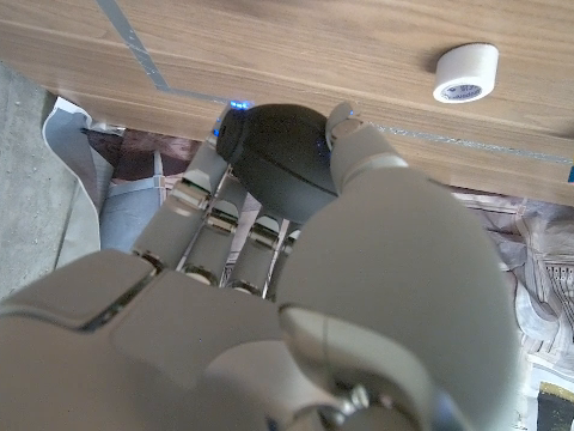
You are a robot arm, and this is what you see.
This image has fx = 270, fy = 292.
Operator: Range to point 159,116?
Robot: I'd estimate 47.5 cm.
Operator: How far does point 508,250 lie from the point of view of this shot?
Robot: Close to 71.8 cm.
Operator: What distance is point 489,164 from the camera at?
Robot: 50.0 cm.
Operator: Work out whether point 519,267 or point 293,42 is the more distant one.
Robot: Point 519,267 is the more distant one.
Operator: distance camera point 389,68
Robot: Somewhere near 25.9 cm.
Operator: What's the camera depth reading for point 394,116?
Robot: Depth: 35.6 cm.
